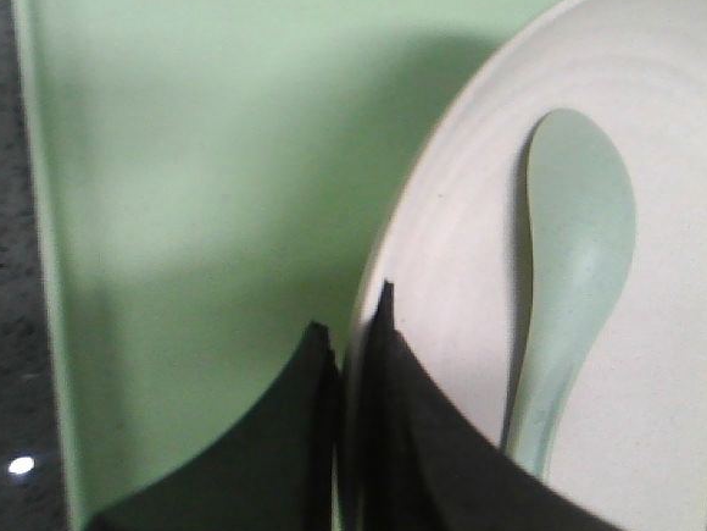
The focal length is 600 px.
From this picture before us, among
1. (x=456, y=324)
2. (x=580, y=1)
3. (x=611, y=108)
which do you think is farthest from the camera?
(x=611, y=108)

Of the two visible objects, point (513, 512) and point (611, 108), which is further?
point (611, 108)

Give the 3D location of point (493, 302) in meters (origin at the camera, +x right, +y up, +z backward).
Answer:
(0.041, -0.011, -0.174)

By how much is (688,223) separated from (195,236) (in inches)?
6.58

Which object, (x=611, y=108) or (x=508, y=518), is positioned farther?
(x=611, y=108)

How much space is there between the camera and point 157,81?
18.3 cm

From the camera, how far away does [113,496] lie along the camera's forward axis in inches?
6.35

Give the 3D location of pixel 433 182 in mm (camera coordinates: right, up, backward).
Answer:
(21, 22, -154)

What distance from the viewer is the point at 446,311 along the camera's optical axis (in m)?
0.166

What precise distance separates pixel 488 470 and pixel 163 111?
0.491 ft

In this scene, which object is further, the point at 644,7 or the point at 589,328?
the point at 589,328

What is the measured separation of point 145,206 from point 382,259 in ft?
0.277

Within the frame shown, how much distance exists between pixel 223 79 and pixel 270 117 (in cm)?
1.9

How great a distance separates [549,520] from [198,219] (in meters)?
0.144

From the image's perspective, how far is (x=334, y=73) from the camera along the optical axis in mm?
217

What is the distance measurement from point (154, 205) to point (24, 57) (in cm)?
5.1

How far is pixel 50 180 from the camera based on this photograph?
0.163m

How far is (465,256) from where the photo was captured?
16.8 centimetres

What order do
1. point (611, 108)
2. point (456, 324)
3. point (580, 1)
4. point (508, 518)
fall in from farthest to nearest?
point (611, 108) > point (456, 324) > point (580, 1) > point (508, 518)

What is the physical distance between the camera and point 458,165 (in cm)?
16.2

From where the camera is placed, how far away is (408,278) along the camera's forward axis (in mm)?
155

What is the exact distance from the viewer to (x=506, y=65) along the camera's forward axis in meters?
0.148

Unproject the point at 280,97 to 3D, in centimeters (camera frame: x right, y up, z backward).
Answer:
(-2.5, 5.8, -20.4)
